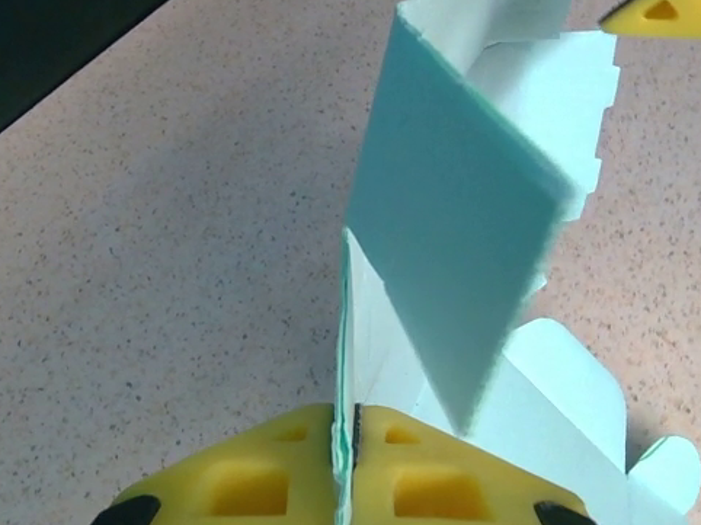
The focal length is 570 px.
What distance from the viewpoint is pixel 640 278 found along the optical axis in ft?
1.163

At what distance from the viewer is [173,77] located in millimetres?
481

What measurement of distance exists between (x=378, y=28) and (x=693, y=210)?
11.06 inches

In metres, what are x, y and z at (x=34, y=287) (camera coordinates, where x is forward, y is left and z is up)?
(0.404, 0.229, -0.018)

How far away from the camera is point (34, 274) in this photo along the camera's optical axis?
409 mm

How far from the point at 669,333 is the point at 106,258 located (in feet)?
1.229

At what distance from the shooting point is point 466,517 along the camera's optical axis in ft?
0.234

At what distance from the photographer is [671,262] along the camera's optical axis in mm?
356

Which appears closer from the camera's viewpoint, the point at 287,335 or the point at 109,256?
the point at 287,335

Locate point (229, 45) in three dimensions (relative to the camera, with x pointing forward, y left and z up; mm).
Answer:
(490, 108, 192)

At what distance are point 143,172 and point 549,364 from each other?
32.5 cm

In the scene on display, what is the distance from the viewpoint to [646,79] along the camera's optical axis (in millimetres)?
419

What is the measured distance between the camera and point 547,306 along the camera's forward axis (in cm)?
35.5

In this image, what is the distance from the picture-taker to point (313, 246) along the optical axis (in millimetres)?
392

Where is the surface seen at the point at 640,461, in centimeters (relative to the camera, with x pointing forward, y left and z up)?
(29.8, -14.9, -10.2)

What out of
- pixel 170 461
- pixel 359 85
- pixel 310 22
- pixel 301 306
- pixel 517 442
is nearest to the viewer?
pixel 517 442

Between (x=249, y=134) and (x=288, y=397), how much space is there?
210 millimetres

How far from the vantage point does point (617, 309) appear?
348 millimetres

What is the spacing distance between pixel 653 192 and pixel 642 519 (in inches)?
8.06

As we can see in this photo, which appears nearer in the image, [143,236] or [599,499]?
[599,499]

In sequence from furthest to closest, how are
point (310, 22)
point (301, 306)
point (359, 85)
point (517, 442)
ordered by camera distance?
1. point (310, 22)
2. point (359, 85)
3. point (301, 306)
4. point (517, 442)

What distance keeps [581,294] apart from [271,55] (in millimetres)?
314

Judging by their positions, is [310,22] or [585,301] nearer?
[585,301]
